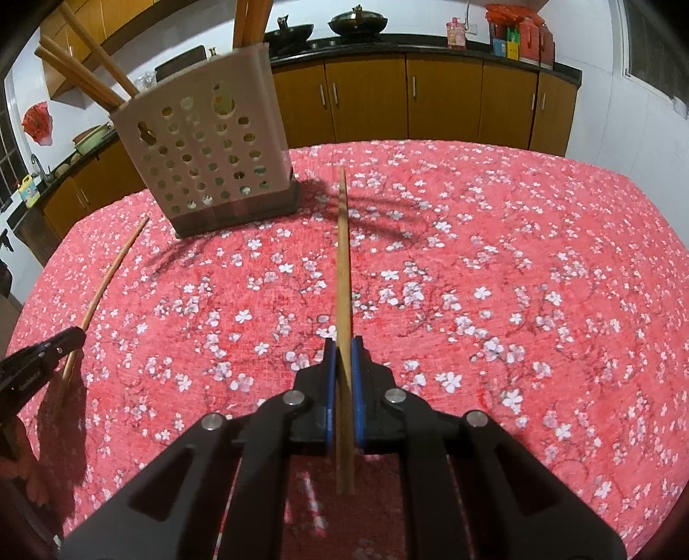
- Quick sanity check: pixel x=207, y=310 more than 30 centimeters out from the camera? Format: JSON
- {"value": false}
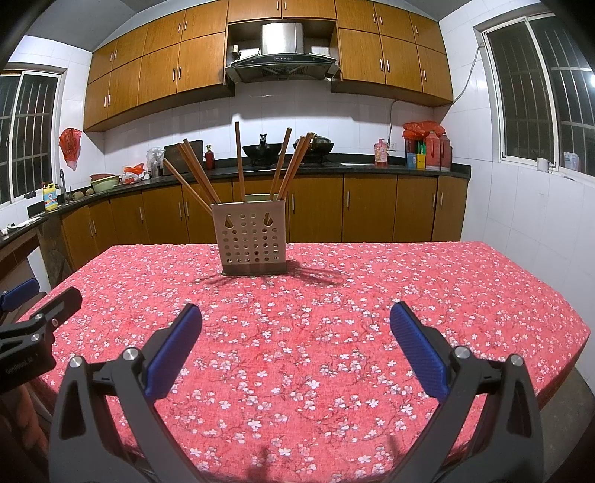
- Quick sanity check: pixel x=289, y=107 more than 240 centimeters out from the camera? Format: JSON
- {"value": false}
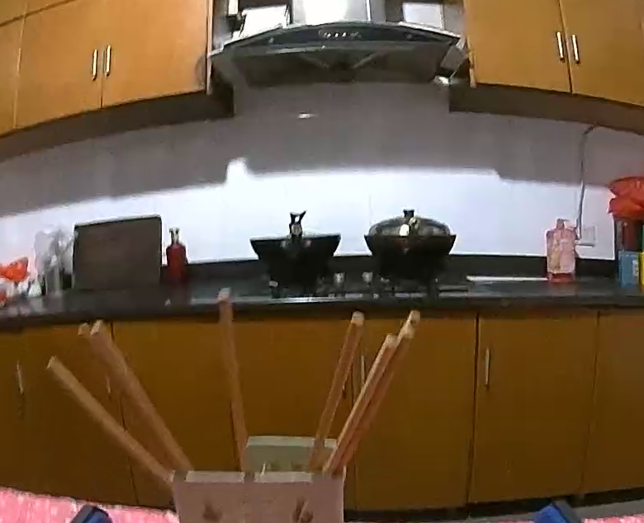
- Quick sanity check: pixel x=417, y=250 more than 400 centimeters out from the camera? Format: JSON
- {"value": false}
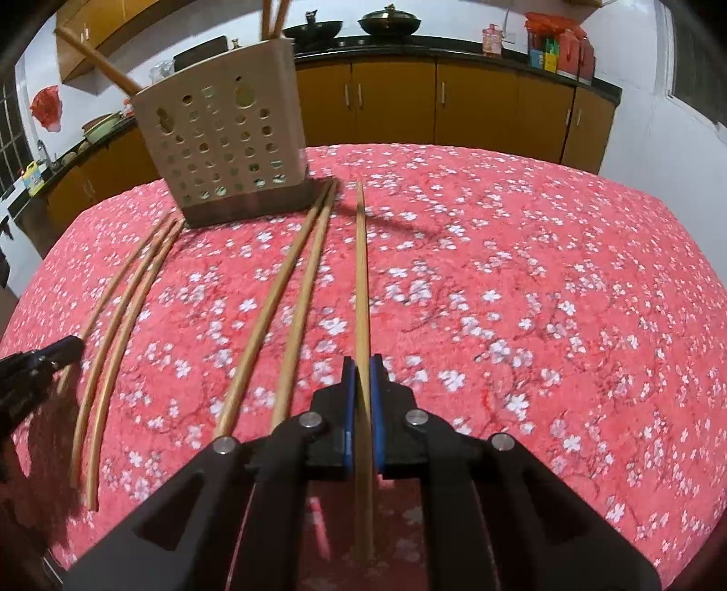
- Quick sanity check: pixel x=589, y=311 more than 33 centimeters out from the camera? Format: JSON
- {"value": false}
